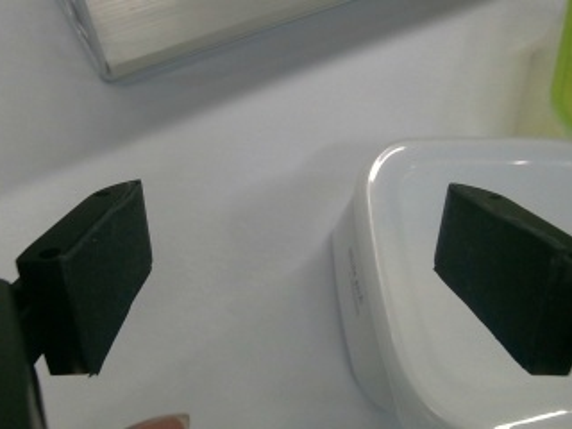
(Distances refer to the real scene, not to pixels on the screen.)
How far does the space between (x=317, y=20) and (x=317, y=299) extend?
20.4cm

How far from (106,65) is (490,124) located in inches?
9.81

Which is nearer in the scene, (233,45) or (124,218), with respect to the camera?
(124,218)

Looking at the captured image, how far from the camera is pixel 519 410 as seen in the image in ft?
0.412

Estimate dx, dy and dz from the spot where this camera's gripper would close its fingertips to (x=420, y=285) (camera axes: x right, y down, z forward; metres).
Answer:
(0.047, 0.029, 0.030)

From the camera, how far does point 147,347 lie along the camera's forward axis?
0.174 m

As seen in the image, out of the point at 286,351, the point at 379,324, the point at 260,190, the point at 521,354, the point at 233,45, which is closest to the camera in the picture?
the point at 521,354

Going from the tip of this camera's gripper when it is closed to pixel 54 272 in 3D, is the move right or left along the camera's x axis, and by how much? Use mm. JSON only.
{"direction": "left", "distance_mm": 41}

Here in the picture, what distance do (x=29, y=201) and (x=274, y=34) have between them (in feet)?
0.618

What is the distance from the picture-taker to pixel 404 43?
0.288 m

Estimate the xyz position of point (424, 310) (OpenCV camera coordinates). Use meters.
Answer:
(0.047, 0.033, 0.135)

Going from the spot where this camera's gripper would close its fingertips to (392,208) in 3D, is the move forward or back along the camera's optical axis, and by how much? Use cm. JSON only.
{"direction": "forward", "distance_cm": 4.2}

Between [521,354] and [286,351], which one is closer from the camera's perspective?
[521,354]

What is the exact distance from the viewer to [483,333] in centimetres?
13.3

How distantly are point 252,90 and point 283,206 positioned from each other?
8.3 cm

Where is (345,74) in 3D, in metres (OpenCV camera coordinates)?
(0.040, -0.095, 0.265)

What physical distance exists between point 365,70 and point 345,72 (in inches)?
0.58

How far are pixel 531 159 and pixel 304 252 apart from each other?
0.365 feet

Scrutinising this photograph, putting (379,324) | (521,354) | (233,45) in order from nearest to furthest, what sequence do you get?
(521,354)
(379,324)
(233,45)

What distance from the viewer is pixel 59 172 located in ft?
0.667

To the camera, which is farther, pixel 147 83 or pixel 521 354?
pixel 147 83

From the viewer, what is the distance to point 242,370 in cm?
17.7

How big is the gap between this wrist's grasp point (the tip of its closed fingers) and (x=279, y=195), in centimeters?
11.0

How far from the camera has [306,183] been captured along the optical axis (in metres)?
0.225

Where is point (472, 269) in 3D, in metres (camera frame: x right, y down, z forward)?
(0.045, 0.013, 0.096)

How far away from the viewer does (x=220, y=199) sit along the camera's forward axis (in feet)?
0.694

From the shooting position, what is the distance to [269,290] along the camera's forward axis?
0.639ft
